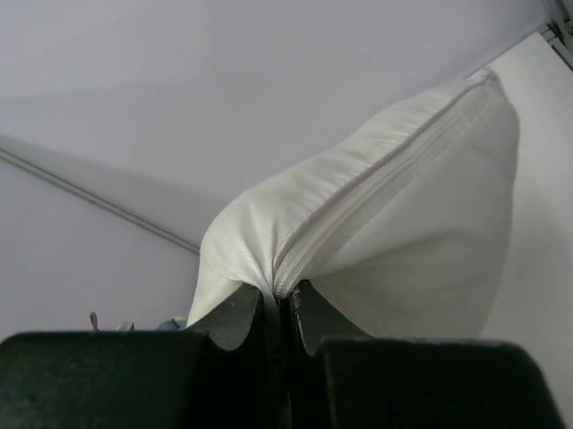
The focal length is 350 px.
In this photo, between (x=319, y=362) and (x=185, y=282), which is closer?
(x=319, y=362)

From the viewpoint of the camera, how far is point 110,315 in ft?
3.480

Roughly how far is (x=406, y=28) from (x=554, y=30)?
26.3cm

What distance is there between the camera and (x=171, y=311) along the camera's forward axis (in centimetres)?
119.4

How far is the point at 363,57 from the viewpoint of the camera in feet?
2.365

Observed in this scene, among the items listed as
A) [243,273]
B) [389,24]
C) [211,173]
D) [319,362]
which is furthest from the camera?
[211,173]

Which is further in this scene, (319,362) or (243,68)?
(243,68)

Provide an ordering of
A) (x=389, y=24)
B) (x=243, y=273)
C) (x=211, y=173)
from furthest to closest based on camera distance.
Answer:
(x=211, y=173)
(x=389, y=24)
(x=243, y=273)

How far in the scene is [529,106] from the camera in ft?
1.896

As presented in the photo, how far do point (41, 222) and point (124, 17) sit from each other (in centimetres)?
67.3

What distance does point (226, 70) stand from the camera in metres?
0.770

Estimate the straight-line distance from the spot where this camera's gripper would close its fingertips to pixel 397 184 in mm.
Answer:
61

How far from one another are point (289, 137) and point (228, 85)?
19.5 centimetres

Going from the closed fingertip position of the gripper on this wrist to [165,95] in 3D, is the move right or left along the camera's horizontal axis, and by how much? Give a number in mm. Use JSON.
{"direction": "left", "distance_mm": 286}

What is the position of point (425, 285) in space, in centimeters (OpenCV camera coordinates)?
(6.7, 3.3, 16.9)

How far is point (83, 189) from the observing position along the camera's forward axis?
1144 millimetres

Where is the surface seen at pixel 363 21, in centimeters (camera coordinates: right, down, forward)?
(14.9, -37.7, 66.8)

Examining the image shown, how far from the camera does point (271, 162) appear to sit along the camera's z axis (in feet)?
3.161

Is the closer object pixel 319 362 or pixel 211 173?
pixel 319 362

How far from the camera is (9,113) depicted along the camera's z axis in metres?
0.924

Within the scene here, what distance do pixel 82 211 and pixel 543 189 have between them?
1.211 m

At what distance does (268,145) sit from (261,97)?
5.48 inches

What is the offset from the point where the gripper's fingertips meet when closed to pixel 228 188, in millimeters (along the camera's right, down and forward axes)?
(-171, -109, 914)

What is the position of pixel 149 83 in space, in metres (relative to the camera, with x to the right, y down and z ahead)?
(-0.321, -0.313, 0.813)

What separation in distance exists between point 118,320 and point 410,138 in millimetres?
1133

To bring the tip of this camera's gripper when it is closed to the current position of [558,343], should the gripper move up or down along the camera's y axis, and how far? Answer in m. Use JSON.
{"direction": "down", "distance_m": 0.122}

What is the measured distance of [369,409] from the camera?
0.098 ft
